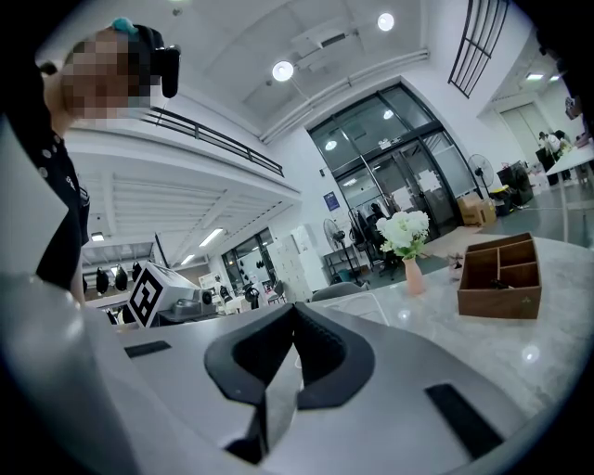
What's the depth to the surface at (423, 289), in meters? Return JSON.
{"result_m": 0.365}
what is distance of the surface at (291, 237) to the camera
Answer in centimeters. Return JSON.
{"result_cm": 361.6}
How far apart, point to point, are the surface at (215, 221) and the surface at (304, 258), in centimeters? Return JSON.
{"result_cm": 247.2}
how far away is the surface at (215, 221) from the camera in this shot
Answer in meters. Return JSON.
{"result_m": 3.290}
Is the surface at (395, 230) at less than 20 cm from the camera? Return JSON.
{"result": false}
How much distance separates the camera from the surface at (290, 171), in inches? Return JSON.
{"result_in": 152.9}
